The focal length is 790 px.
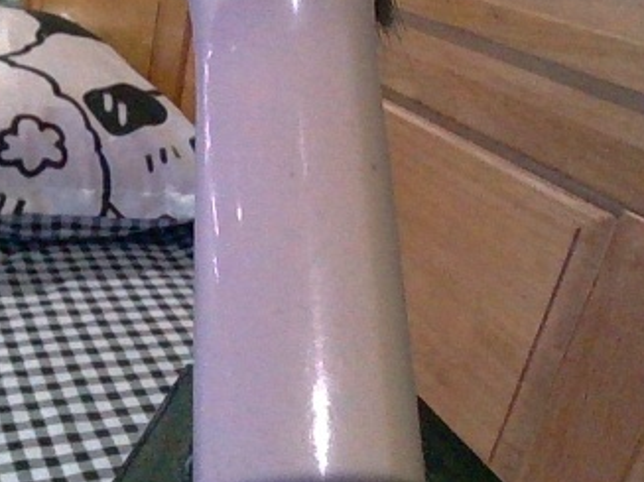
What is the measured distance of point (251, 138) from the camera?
0.088m

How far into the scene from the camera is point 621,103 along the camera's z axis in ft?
1.492

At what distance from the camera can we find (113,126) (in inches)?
29.88

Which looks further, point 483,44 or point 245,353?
point 483,44

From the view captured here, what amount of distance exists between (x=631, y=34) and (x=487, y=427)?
26.2 centimetres

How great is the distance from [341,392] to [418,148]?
20.61 inches

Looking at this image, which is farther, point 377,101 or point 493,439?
point 493,439

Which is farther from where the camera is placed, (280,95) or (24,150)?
(24,150)

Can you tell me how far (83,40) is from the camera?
85.3 cm

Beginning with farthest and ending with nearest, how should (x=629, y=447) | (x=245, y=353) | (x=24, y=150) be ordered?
(x=24, y=150) → (x=629, y=447) → (x=245, y=353)

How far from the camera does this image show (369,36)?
0.098 metres

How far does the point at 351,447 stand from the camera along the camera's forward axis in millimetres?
75

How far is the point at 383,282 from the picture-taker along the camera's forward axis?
0.276ft

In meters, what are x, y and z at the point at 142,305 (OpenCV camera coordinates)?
(-0.170, 0.062, 0.730)

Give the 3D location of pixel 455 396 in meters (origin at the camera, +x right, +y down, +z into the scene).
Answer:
(0.092, 0.108, 0.567)

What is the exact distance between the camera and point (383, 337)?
8.1cm

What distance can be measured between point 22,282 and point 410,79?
0.404m

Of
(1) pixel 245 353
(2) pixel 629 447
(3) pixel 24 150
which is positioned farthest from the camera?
(3) pixel 24 150

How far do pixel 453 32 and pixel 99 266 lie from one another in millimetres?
422

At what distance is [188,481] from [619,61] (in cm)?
43.4

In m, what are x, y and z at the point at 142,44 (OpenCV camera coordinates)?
(-0.236, -0.260, 1.008)

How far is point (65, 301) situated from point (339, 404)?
2.208 feet

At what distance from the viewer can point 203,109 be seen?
94 mm
